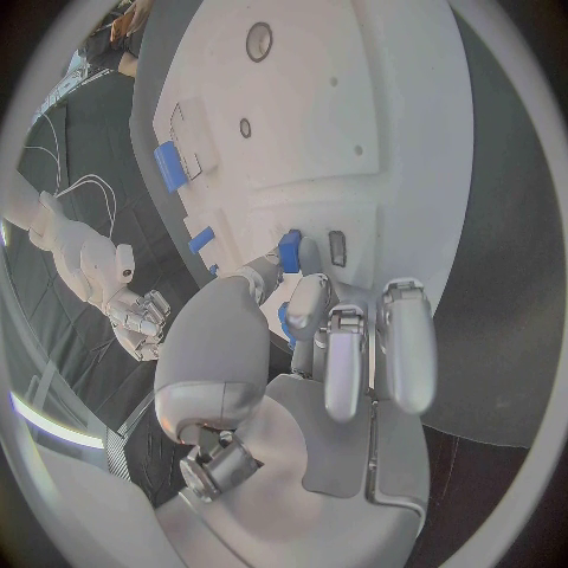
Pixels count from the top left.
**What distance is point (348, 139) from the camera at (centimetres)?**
6.7 centimetres

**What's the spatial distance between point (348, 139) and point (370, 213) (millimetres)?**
36 millimetres

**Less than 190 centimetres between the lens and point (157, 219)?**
yes

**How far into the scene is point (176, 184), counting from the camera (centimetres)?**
18.9 centimetres

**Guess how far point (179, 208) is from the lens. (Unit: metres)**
0.301 metres

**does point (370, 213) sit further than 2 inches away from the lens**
yes

